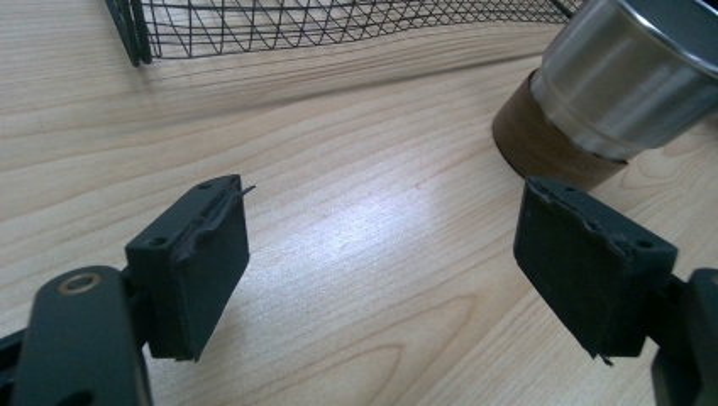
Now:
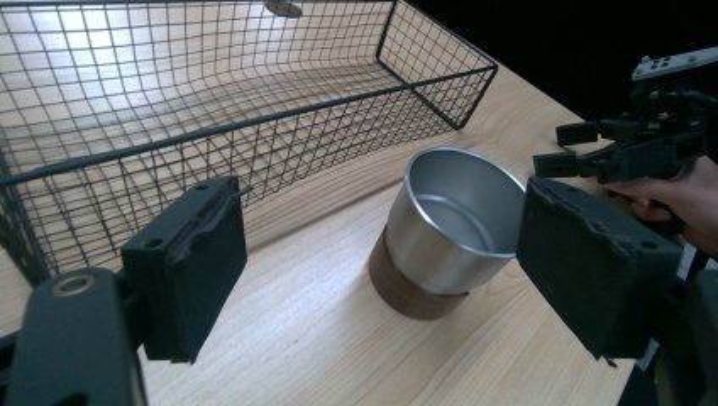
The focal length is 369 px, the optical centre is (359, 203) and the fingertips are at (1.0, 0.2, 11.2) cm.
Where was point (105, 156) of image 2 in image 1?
out of view
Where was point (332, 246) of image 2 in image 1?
[451, 102]
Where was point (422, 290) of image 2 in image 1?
[575, 146]
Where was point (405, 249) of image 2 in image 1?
[582, 80]
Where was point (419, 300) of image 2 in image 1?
[567, 161]
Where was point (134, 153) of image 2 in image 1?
out of view
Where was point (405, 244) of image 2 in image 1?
[587, 72]
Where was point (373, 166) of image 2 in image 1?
[491, 38]
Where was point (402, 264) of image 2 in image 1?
[561, 109]
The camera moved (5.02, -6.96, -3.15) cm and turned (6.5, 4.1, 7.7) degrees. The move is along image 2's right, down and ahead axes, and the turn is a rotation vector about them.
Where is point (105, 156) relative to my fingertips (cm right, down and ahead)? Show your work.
In image 1: out of view, so can't triangulate
Estimated depth ≈ 15.1 cm
Right of the camera = (x - centre x) * depth / focal length = (105 - 359) * 15.1 / 369 = -10.4 cm
Down from the camera = (y - centre y) * depth / focal length = (156 - 203) * 15.1 / 369 = -1.9 cm
From the fingertips = (right, down, depth) - fingertips = (-10.4, -1.9, 15.1) - (1.0, 0.2, 11.2) = (-11.4, -2.1, 3.9) cm
Between the fingers? no
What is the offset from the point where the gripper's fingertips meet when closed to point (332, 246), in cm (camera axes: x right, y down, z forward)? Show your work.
In image 1: (451, 102)
Lens distortion: small
Corrected for the turn = (451, 102) rotated by (-6.5, -4.1, -7.7) degrees = (411, 138)
Parallax in y = 138 - 246 = -108 px
Pixels from centre = 138 - 203 = -65 px
Depth = (focal length * move down - pixels from centre * move ahead) / parallax = (369 * (-6.96) - (-65) * (-3.15)) / (-108) = (-2568.24 - 204.75) / (-108) = -2772.99 / (-108) = 25.7 cm
Right of the camera = (x - centre x) * depth / focal length = (332 - 359) * 25.7 / 369 = -1.9 cm
Down from the camera = (y - centre y) * depth / focal length = (246 - 203) * 25.7 / 369 = 3.0 cm
From the fingertips = (right, down, depth) - fingertips = (-1.9, 3.0, 25.7) - (1.0, 0.2, 11.2) = (-2.9, 2.8, 14.5) cm
Between the fingers? no
